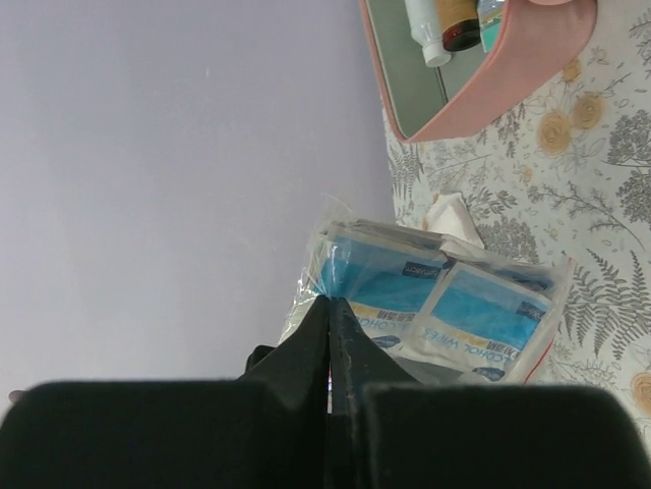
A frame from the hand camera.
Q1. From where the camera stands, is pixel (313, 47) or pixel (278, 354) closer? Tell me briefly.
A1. Comparing how far pixel (313, 47) and pixel (278, 354) are from the camera, the nearer is pixel (278, 354).

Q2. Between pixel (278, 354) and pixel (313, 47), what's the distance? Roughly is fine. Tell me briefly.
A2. Measured in 3D, the distance from pixel (278, 354) to pixel (313, 47) is 0.74 m.

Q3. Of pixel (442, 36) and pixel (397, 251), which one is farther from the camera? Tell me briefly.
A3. Of pixel (397, 251) and pixel (442, 36), the more remote from the camera is pixel (442, 36).

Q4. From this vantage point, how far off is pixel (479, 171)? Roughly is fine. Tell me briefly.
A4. The range from the camera to pixel (479, 171) is 0.51 m.

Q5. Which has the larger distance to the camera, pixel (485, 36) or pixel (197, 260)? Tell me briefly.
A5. Comparing pixel (197, 260) and pixel (485, 36), the more distant object is pixel (197, 260).

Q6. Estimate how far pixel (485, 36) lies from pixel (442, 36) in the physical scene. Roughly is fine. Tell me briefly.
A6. The real-world distance between pixel (442, 36) and pixel (485, 36) is approximately 0.06 m.

